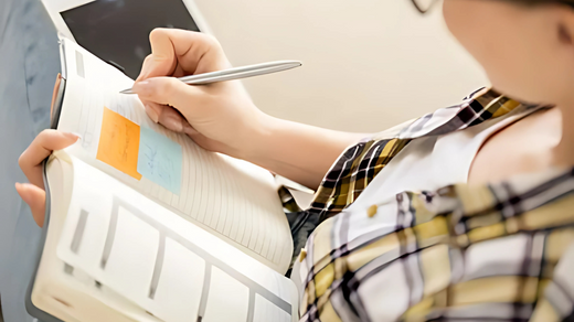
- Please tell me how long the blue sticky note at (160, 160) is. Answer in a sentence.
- A ruler laid along the blue sticky note at (160, 160) would read about 5.3 centimeters.
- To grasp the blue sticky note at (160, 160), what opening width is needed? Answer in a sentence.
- A gripper closing on the blue sticky note at (160, 160) needs an opening of about 3.3 centimeters.
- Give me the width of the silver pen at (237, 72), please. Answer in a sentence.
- The physical width of the silver pen at (237, 72) comes out to 0.8 centimeters.
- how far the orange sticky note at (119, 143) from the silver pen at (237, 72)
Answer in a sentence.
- The orange sticky note at (119, 143) and the silver pen at (237, 72) are 10.0 centimeters apart.
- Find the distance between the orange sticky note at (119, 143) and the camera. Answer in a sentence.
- The distance from the camera to the orange sticky note at (119, 143) is 32.8 centimeters.
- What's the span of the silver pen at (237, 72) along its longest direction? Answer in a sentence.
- The longest side of the silver pen at (237, 72) is approximately 13.6 centimeters.
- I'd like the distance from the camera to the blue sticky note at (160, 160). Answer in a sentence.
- The distance from the camera to the blue sticky note at (160, 160) is 34.5 centimeters.
